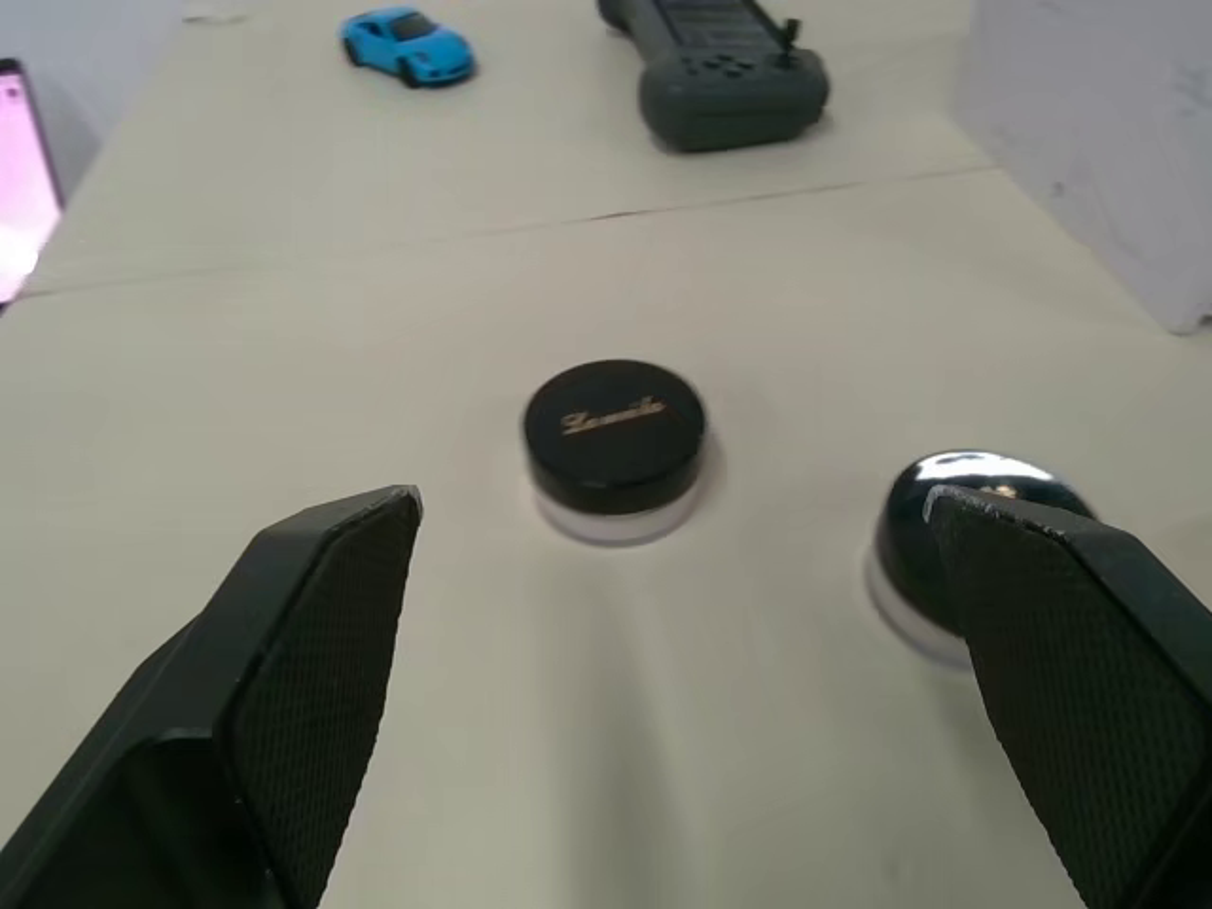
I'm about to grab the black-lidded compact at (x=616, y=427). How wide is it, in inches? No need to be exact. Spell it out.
two inches
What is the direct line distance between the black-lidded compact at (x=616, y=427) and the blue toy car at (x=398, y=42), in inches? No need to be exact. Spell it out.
fourteen inches
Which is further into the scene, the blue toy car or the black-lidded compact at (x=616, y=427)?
the blue toy car
